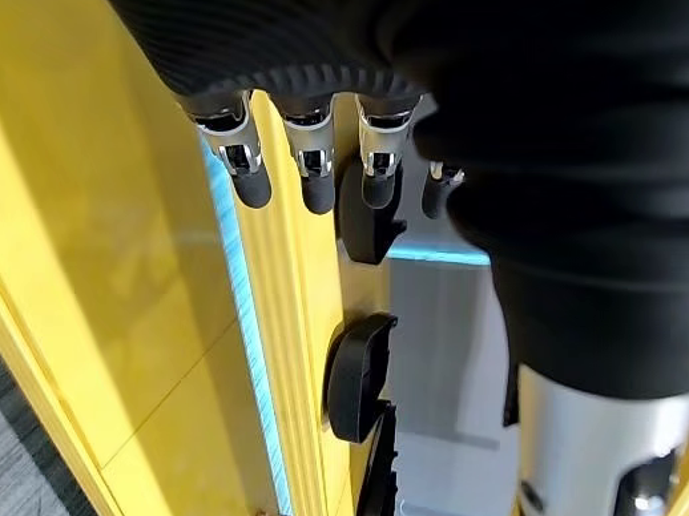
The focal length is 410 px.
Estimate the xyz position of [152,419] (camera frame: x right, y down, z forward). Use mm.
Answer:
(-327, 275, 680)

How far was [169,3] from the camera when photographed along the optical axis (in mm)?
77

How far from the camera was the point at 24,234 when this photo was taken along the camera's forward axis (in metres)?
0.48

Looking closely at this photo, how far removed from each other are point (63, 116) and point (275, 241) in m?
0.38

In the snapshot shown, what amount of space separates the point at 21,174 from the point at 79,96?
0.420 feet

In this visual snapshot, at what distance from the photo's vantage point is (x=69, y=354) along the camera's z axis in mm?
535

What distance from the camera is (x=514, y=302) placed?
6.1 centimetres

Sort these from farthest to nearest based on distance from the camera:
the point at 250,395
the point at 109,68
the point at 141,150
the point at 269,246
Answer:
the point at 250,395 > the point at 141,150 > the point at 109,68 > the point at 269,246

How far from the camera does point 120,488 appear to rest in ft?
2.04

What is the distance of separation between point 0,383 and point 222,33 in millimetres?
782

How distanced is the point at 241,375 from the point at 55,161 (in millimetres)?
590

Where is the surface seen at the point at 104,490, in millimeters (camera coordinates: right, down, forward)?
(-361, 349, 592)

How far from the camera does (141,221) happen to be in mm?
638

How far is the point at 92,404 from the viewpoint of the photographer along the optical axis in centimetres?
57.1

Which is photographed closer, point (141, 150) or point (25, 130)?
point (25, 130)

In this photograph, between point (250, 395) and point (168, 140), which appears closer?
point (168, 140)

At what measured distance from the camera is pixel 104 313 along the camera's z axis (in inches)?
22.91

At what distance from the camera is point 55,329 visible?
516 millimetres

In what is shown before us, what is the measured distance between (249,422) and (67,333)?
1.861ft

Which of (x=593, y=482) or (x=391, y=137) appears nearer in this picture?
(x=593, y=482)

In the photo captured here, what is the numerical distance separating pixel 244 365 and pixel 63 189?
0.55 m

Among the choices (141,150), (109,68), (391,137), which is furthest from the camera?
(141,150)

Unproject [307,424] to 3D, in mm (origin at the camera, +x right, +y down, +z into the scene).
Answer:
(-39, 177, 423)
